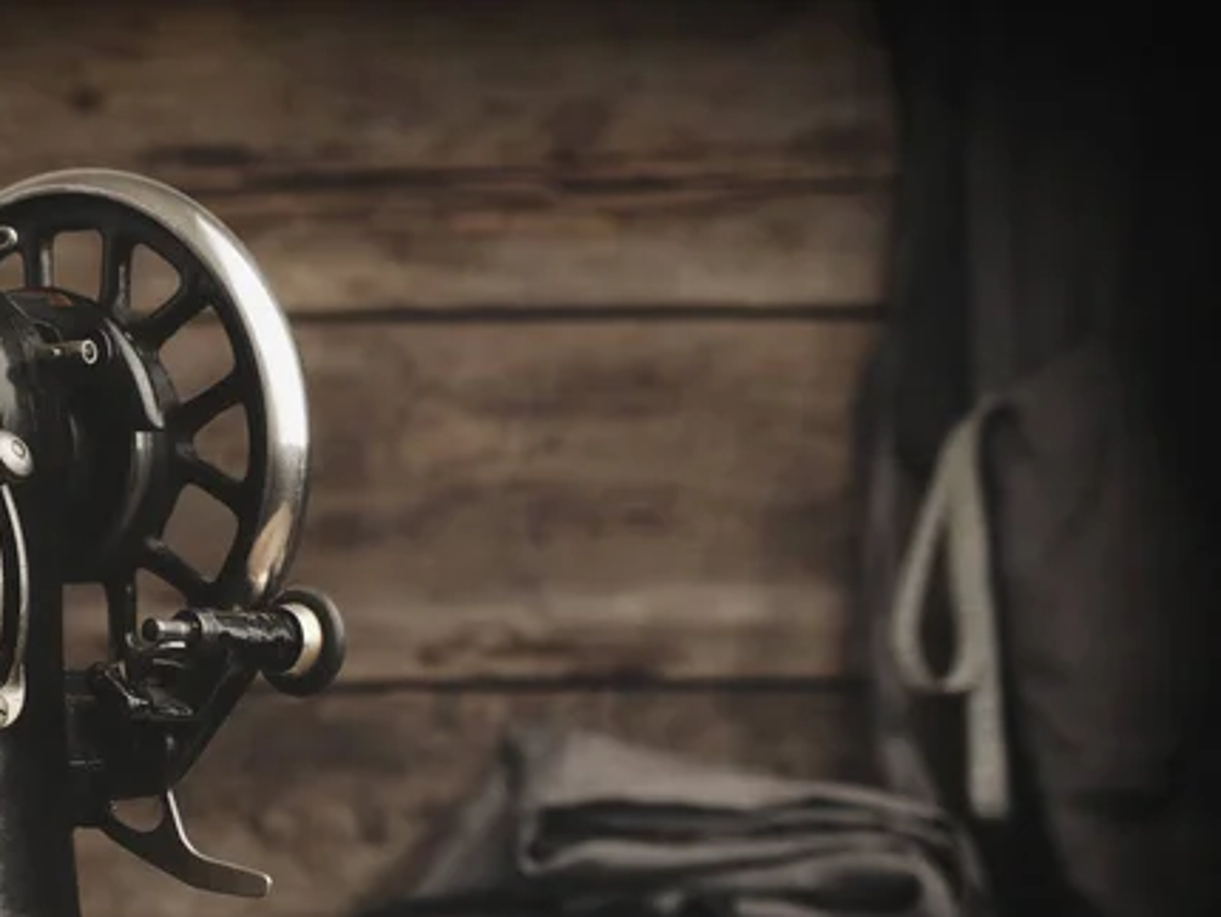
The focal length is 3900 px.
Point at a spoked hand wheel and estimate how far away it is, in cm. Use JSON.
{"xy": [154, 393], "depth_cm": 117.1}
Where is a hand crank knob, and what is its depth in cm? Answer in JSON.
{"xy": [313, 643], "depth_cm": 116.1}
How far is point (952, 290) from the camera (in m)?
1.542
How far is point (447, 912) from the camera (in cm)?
149.4
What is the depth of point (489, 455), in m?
1.565
